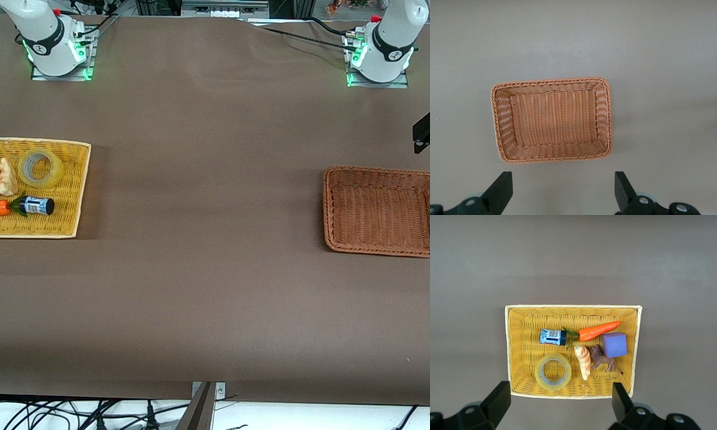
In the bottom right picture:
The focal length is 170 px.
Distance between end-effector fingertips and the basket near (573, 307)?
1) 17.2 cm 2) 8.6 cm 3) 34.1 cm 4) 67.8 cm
3
